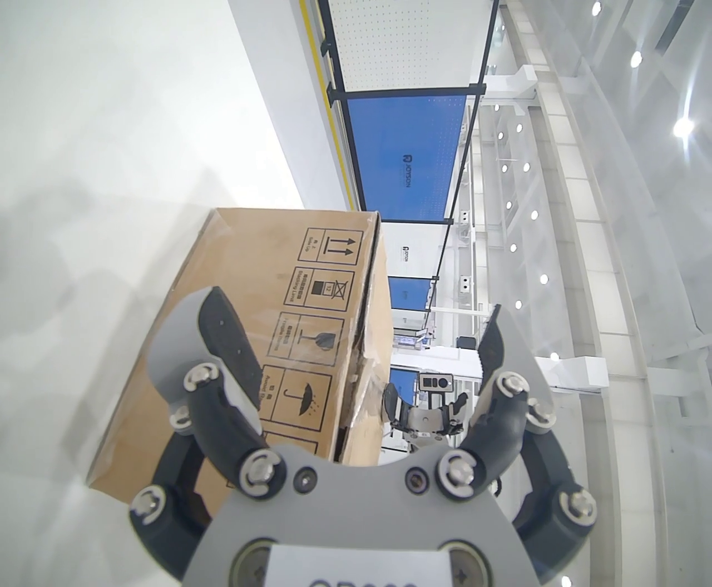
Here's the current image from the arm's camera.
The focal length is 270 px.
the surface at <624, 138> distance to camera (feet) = 14.3
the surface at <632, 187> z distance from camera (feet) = 14.1
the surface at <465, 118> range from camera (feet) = 6.7
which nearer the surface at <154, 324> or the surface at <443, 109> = surface at <154, 324>
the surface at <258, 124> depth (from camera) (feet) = 1.0
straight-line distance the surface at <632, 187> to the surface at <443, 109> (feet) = 15.7
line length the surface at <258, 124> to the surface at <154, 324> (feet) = 0.8
